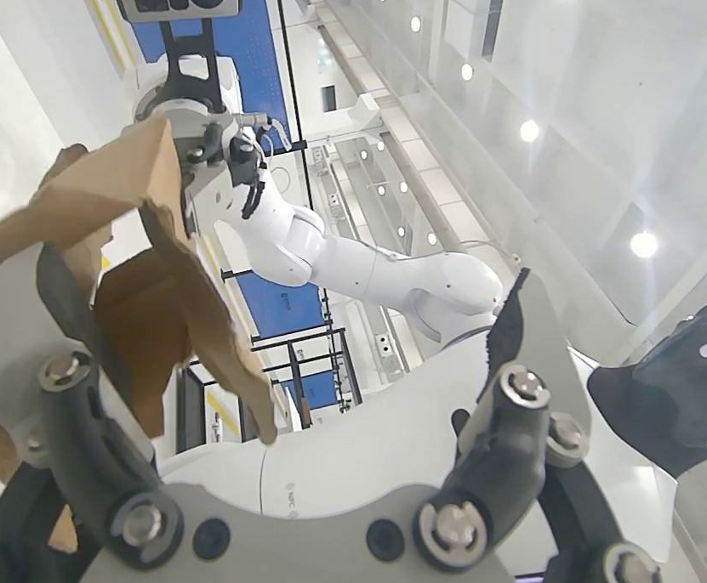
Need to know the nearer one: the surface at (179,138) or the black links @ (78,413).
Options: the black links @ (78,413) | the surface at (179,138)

the black links @ (78,413)

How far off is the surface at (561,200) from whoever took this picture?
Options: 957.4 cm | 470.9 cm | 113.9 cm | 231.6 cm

470.9 cm

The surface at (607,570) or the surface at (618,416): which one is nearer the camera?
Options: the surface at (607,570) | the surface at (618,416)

the surface at (607,570)

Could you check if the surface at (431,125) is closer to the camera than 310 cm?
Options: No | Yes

No

